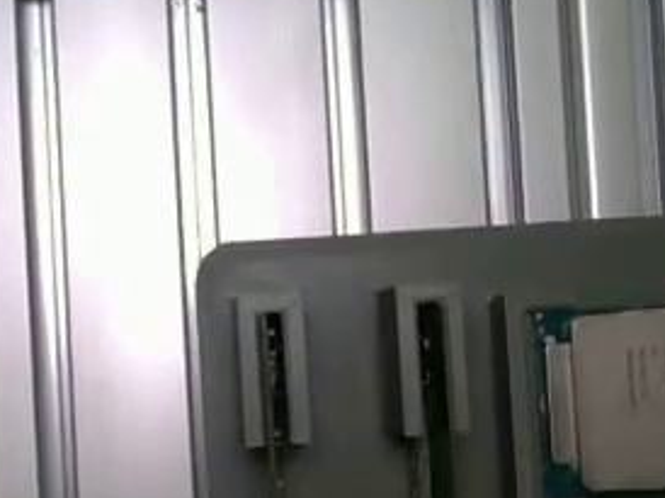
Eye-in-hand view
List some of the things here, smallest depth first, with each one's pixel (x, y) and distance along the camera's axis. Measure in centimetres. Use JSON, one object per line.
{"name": "gray plastic block", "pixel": [251, 309], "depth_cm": 21.6}
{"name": "gray plastic block", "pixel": [399, 304], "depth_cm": 21.9}

